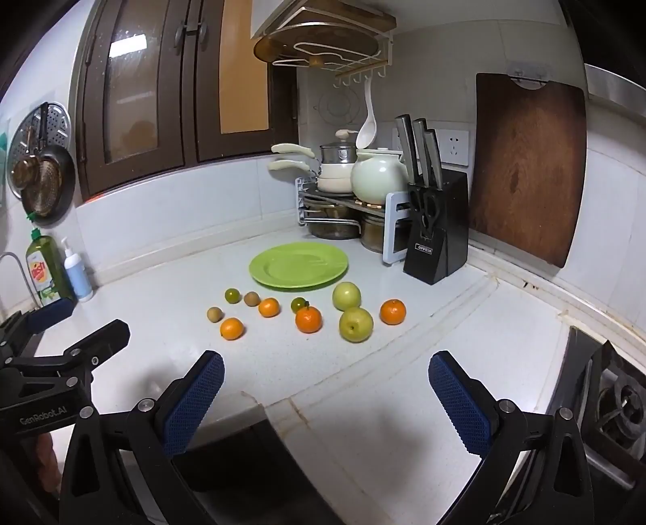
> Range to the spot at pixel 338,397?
About 0.274 metres
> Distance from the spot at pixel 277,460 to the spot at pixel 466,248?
About 0.575 metres
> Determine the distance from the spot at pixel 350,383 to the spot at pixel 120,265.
About 0.709 metres
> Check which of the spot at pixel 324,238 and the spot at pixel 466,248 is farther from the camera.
The spot at pixel 324,238
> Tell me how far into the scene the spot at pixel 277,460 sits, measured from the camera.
About 0.219 metres
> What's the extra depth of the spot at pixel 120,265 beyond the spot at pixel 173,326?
About 0.164 metres
